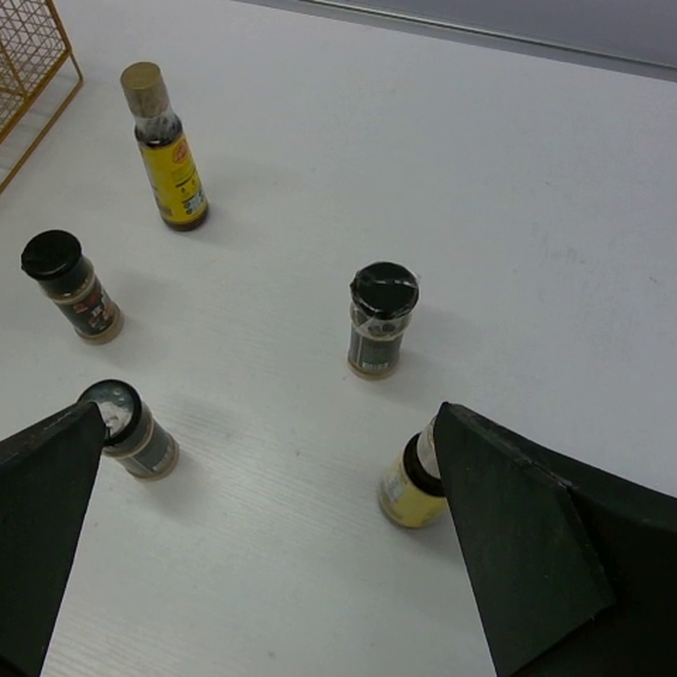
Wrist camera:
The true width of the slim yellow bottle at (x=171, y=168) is 0.03 m.
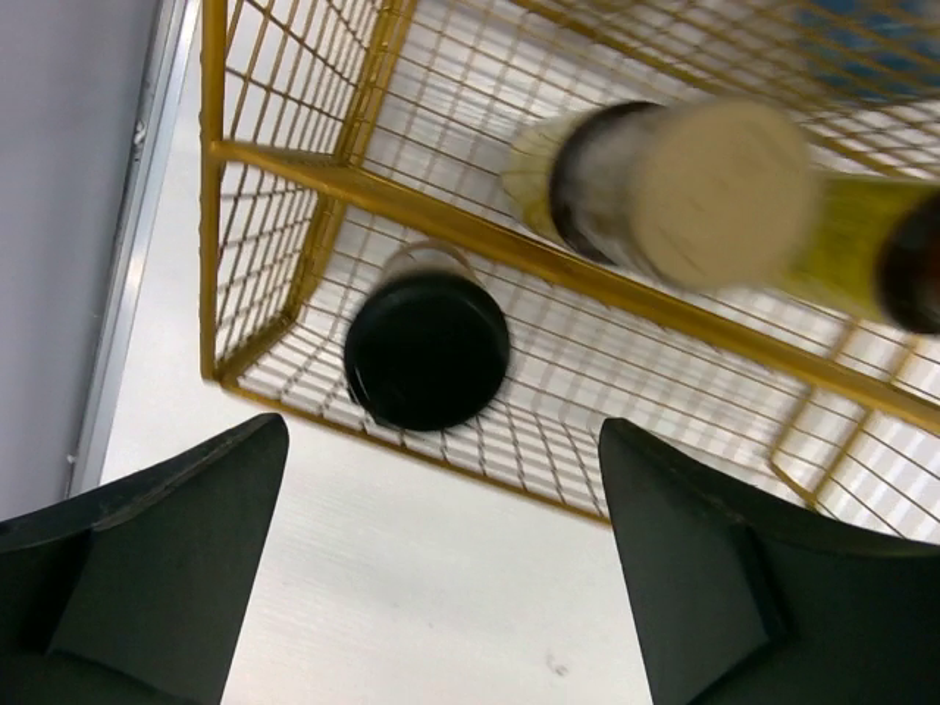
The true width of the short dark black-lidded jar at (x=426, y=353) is 0.04 m.
